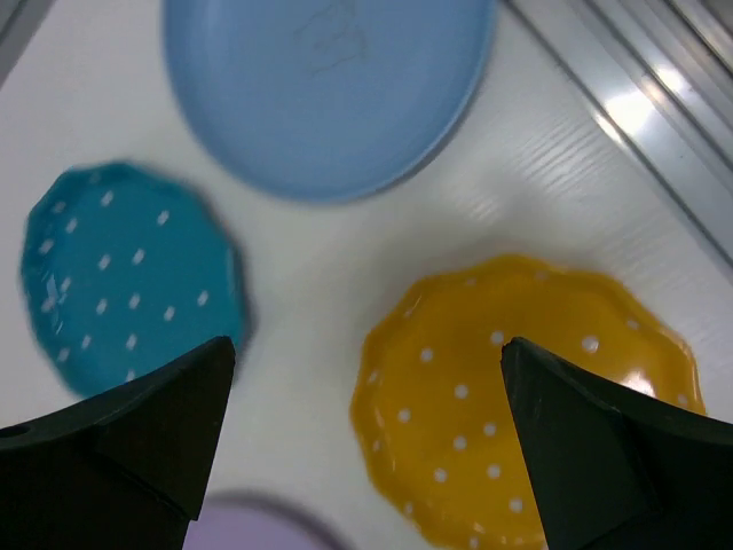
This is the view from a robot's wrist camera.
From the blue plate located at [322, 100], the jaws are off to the right as seen in the photo.
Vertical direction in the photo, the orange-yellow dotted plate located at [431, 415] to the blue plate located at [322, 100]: up.
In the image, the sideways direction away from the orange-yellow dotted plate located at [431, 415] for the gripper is left.
